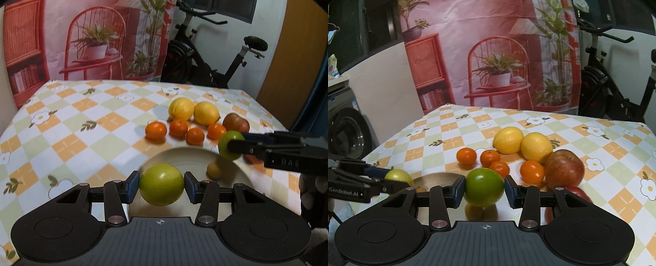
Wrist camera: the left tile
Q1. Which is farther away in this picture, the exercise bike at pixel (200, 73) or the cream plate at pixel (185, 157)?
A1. The exercise bike

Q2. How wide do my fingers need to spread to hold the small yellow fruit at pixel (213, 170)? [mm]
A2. About 25 mm

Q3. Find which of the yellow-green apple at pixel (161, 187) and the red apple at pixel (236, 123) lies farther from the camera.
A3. The red apple

